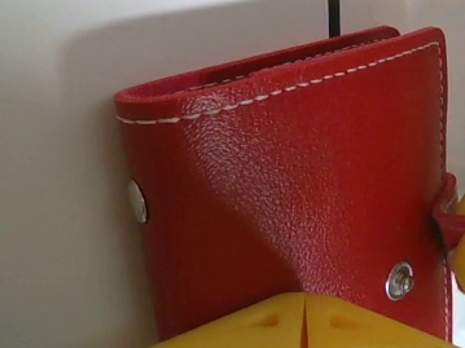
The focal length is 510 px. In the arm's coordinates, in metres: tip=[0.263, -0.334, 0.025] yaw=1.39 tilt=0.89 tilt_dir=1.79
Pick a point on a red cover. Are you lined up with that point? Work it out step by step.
Red cover: pixel (288, 167)
Spot straight below the gripper: (244, 289)
Offset right in the picture ≈ -0.004 m
Offset up in the picture ≈ 0.029 m
Picture right, in the arm's axes = (cos(yaw), sin(yaw)) = (cos(1.39), sin(1.39)) = (0.180, 0.984)
Picture up, in the arm's axes = (-sin(yaw), cos(yaw)) = (-0.984, 0.180)
Move = offset right · picture right + offset up · picture up = -0.004 · (0.180, 0.984) + 0.029 · (-0.984, 0.180) = (-0.029, 0.001) m
Target = tip + move = (0.263, -0.334) + (-0.029, 0.001) = (0.234, -0.333) m
Distance to move = √((-0.029)² + 0.001²) = 0.029 m
Lined up (within 0.02 m)? 0.029 ≥ 0.02, so no
